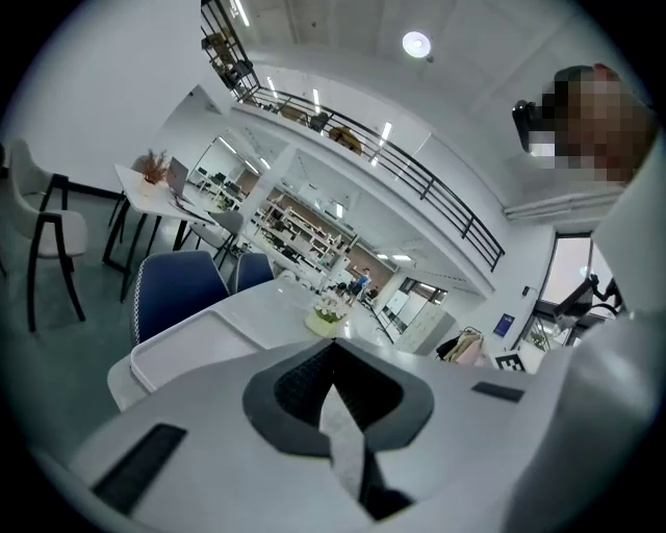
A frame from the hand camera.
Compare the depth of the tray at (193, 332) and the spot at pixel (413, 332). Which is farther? the spot at pixel (413, 332)
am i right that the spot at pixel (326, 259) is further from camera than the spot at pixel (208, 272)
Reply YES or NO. YES
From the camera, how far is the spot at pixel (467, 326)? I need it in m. about 2.80m
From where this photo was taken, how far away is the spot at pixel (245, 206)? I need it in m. about 2.76m
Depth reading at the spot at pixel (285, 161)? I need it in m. about 2.69m
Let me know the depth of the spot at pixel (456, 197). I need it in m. about 2.76m
